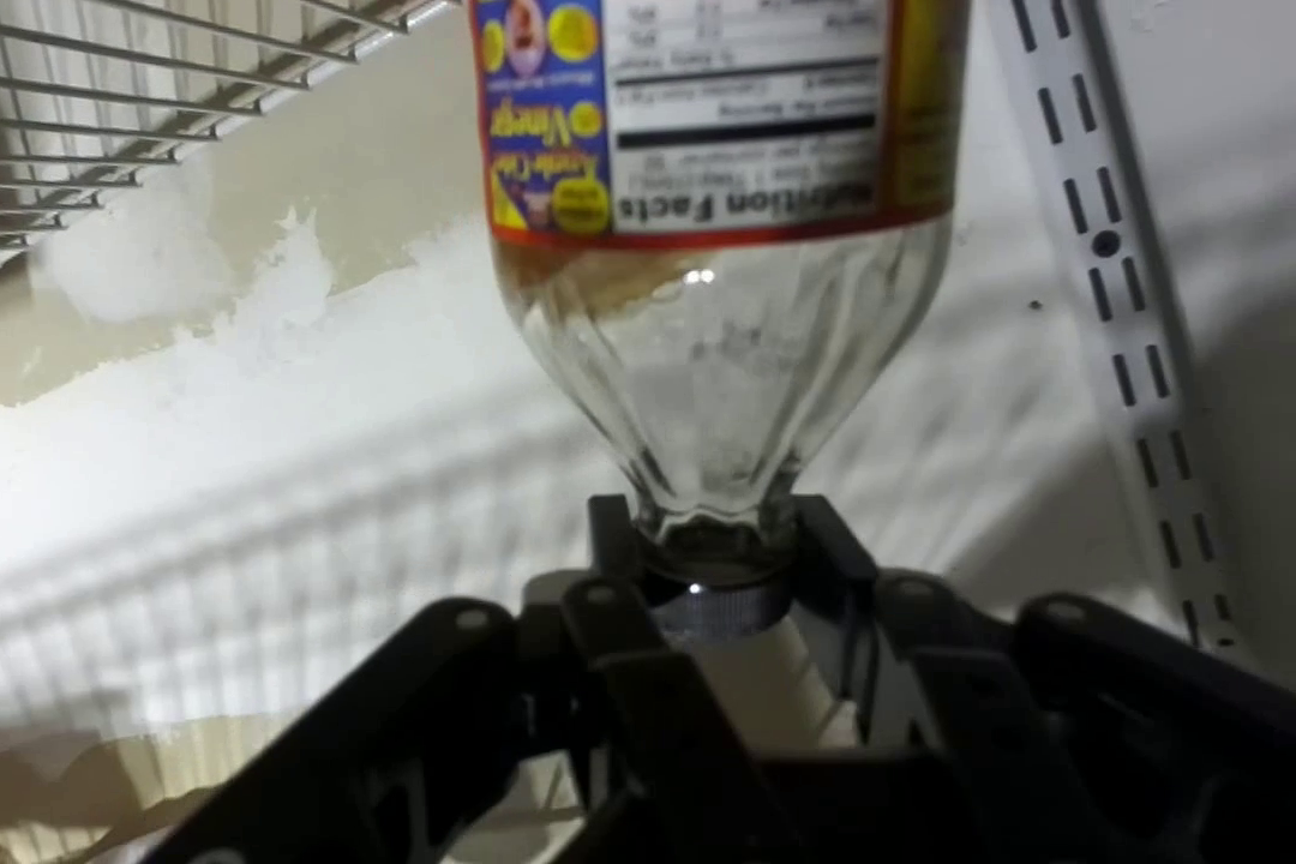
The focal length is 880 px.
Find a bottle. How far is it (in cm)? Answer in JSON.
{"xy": [723, 133], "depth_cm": 10.9}
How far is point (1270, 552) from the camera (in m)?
0.316
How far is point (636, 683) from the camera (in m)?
0.097
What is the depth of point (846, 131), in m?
0.110
